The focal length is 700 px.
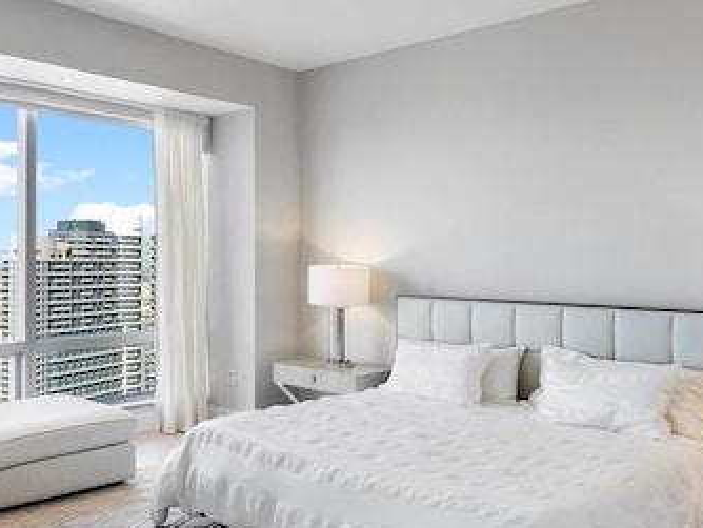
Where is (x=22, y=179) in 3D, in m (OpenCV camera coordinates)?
(-2.23, -0.57, 4.45)

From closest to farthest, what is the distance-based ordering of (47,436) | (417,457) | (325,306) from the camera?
(417,457), (47,436), (325,306)

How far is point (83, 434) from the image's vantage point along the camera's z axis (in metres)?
3.76

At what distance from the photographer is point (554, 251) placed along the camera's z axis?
14.8ft

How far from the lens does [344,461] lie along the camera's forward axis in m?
2.88

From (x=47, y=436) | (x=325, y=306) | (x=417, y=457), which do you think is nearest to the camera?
(x=417, y=457)

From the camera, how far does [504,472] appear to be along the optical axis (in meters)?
2.86

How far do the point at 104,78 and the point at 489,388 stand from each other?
301cm

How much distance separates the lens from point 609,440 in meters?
3.38

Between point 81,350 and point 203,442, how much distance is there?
79.4 inches

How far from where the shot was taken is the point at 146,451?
15.6 feet

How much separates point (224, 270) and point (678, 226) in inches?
122

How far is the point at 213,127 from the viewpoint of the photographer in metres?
5.62

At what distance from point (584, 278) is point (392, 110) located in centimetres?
177

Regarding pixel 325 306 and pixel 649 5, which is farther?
pixel 325 306

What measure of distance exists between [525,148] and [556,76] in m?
0.45

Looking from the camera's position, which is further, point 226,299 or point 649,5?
point 226,299

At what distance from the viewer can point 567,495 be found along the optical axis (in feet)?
8.41

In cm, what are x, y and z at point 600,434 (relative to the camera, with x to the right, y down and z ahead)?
(112, 79, 350)

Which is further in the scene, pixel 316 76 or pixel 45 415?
pixel 316 76

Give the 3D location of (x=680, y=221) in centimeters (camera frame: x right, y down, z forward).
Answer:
(170, -22, 409)

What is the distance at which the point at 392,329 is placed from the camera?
5.19 m

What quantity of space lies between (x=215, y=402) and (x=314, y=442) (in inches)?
106
